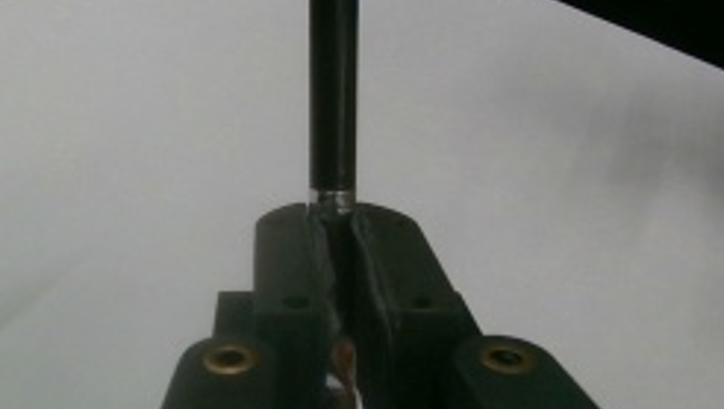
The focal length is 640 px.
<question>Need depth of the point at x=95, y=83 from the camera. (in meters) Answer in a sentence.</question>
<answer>In this image, the depth of the point at x=95, y=83 is roughly 0.329 m.</answer>
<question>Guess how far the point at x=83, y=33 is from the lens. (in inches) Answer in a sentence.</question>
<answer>Measured from the camera, the point at x=83, y=33 is 14.1 in away.</answer>
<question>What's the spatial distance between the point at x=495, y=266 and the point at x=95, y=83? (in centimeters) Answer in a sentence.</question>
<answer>The distance from the point at x=495, y=266 to the point at x=95, y=83 is 22.7 cm.</answer>
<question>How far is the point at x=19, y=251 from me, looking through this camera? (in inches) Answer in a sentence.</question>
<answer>The camera sees the point at x=19, y=251 at a depth of 9.5 in.</answer>
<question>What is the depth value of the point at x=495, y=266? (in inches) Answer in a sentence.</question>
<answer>The range from the camera to the point at x=495, y=266 is 12.4 in.</answer>
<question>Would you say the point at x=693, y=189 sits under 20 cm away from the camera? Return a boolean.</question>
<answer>false</answer>
